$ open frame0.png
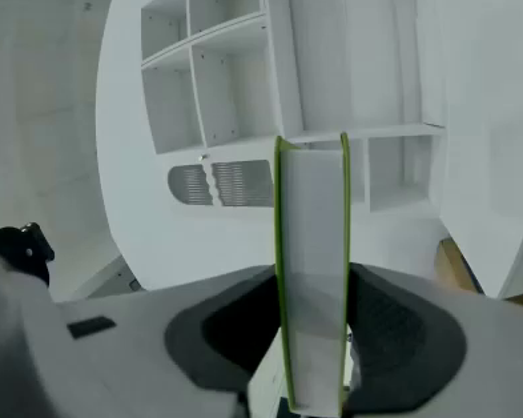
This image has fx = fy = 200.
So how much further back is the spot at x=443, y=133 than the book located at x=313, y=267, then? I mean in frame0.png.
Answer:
294 millimetres.
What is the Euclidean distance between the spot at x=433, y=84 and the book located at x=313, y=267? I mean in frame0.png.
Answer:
708 millimetres.
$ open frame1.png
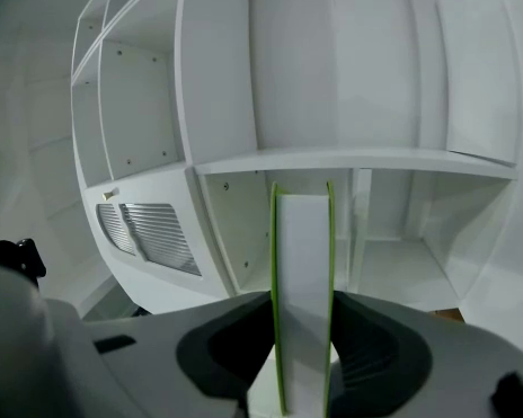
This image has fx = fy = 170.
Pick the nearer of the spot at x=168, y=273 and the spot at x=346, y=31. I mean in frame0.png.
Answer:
The spot at x=346, y=31.
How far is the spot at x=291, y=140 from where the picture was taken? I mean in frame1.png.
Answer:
426 millimetres.
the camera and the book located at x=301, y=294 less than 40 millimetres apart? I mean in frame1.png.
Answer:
No.
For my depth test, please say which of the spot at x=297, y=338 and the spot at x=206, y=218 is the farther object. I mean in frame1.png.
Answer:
The spot at x=206, y=218.
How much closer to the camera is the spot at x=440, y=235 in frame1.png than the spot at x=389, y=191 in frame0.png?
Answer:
427 millimetres.
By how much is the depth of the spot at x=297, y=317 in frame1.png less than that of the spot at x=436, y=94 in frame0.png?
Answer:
309 millimetres.
